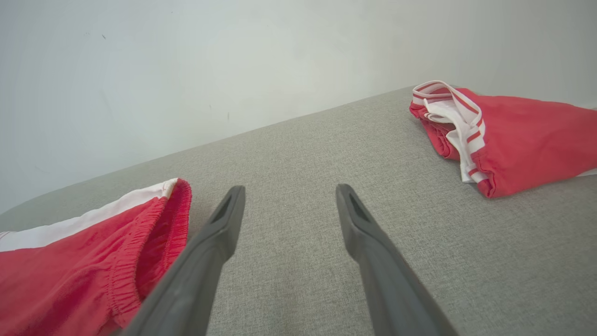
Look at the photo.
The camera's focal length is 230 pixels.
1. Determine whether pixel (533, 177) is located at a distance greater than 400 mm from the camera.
No.
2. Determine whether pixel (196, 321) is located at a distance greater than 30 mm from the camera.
Yes.
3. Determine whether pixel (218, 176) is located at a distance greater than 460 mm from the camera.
No.
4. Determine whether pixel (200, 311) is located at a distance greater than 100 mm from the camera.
No.
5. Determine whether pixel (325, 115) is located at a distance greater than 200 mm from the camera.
Yes.
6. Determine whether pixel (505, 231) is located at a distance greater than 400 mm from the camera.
No.
